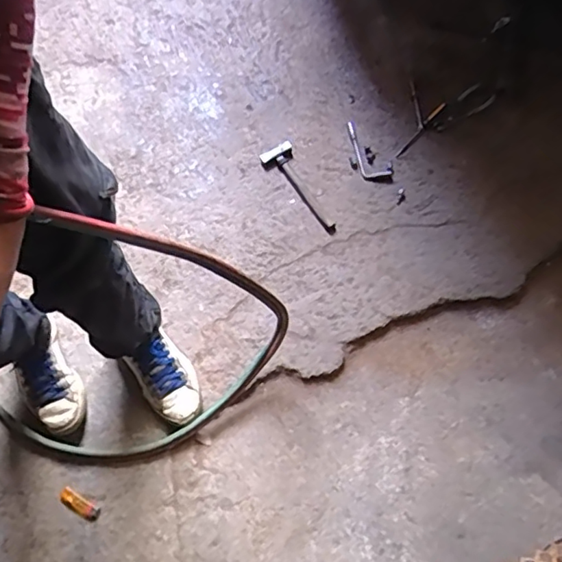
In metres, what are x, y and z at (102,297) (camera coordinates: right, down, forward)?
(-0.263, 0.025, 0.807)

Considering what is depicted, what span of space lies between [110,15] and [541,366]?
4.999 feet

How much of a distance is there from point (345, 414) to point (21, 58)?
37.09 inches

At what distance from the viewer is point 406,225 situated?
1.31 m

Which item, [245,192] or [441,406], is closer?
[441,406]

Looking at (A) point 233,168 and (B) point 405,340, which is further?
(A) point 233,168

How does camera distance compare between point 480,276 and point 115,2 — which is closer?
point 480,276

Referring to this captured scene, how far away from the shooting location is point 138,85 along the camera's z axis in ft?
5.02

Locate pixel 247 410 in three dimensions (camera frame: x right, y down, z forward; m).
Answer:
(-0.070, 0.268, 1.138)

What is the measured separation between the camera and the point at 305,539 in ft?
3.39

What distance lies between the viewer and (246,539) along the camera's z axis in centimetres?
103.3

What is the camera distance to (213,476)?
3.561 ft

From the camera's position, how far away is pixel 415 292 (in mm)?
1248

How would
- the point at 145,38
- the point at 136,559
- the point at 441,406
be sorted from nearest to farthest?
the point at 136,559 < the point at 441,406 < the point at 145,38

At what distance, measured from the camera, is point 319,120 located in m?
1.48

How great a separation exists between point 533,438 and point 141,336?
0.81m

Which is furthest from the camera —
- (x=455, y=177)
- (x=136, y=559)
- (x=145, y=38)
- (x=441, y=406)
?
(x=145, y=38)

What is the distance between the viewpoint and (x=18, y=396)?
111.9cm

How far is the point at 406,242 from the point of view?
1.29m

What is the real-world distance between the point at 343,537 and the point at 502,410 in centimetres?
41.7

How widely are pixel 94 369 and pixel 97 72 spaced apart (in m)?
0.87

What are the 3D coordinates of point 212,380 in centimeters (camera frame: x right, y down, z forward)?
(-14.6, 20.9, 115.8)

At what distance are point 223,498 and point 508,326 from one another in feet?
2.38
